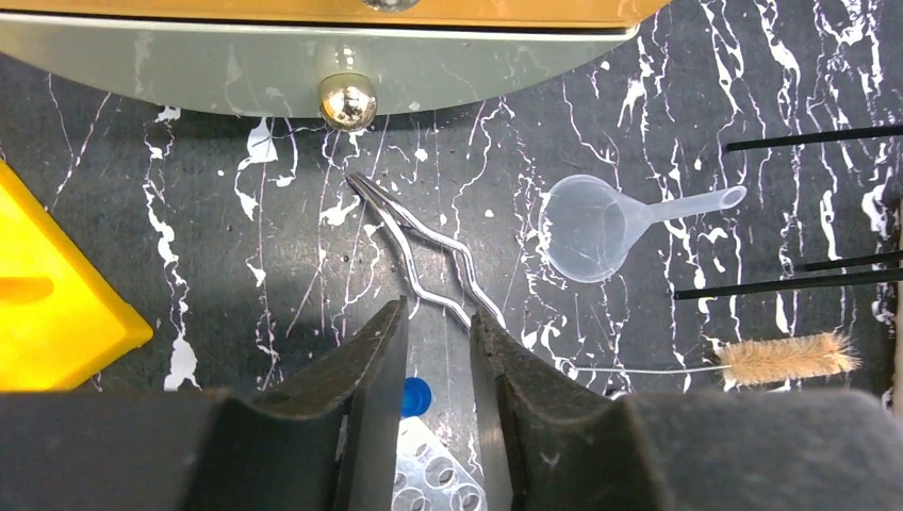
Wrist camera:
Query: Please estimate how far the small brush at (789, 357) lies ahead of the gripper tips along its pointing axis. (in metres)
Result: about 0.06 metres
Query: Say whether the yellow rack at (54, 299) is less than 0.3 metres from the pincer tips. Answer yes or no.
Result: yes
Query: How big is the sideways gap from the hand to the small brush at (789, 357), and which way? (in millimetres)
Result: right by 223 millimetres
